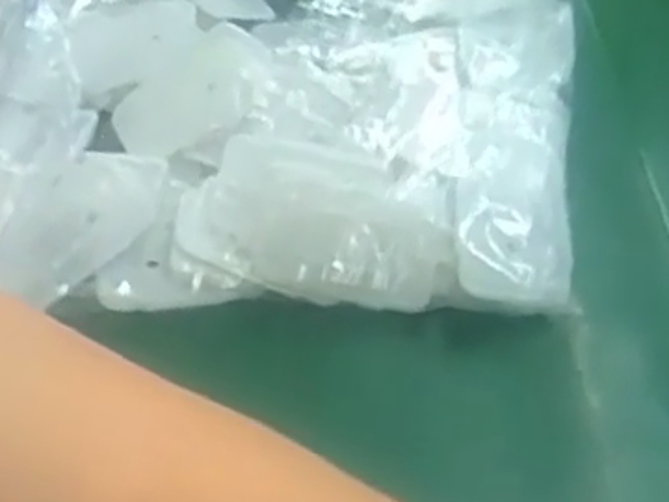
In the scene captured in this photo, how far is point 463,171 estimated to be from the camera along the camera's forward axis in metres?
0.419

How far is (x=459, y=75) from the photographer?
0.449 metres

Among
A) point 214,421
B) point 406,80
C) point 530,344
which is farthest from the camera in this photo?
point 406,80

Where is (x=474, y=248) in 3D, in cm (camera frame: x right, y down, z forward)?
(5.1, -0.1, 40.2)

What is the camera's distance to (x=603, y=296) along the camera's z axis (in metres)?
0.409

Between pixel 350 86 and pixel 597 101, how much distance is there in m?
0.105

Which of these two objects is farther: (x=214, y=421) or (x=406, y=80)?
(x=406, y=80)

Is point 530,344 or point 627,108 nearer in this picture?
point 530,344

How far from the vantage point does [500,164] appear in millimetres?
421

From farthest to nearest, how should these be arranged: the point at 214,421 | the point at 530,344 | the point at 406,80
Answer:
1. the point at 406,80
2. the point at 530,344
3. the point at 214,421

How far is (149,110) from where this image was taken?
483mm

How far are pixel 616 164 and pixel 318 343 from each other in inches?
5.54

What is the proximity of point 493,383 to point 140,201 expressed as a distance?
0.151m

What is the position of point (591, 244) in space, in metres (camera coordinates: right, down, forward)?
(0.098, -0.003, 0.422)

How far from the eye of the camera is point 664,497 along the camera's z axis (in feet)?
1.198

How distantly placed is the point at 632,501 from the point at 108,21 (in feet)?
1.067

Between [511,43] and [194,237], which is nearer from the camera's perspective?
[194,237]

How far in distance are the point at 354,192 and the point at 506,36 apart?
0.115m

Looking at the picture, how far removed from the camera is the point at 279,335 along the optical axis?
0.414 meters

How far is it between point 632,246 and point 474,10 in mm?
135

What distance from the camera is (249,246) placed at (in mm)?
418

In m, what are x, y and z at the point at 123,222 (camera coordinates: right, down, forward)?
(-0.083, -0.011, 0.424)

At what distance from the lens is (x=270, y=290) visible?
0.419 meters
